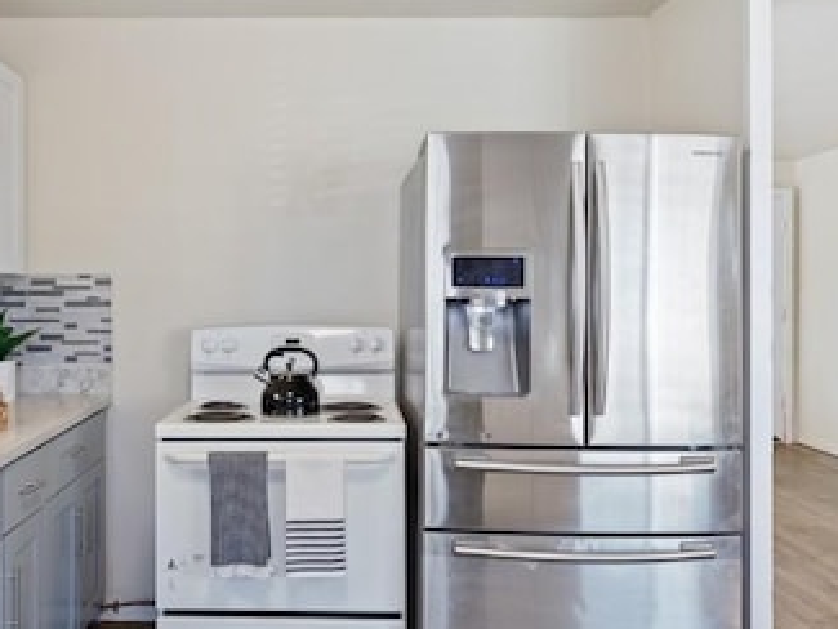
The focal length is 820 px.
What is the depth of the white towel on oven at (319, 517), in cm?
243.2
